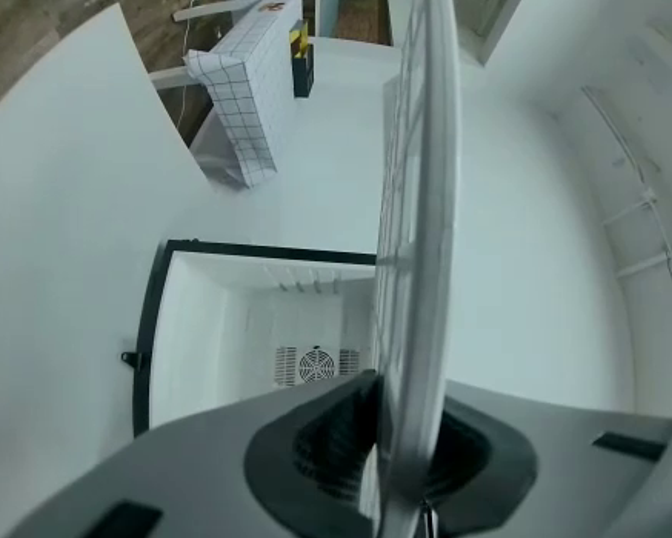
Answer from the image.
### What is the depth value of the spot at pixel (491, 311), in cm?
95.9

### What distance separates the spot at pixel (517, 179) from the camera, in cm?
123.2

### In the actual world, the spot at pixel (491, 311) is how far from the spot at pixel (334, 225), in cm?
87.0

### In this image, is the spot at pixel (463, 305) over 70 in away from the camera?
no

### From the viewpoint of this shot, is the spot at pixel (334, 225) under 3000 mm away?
yes

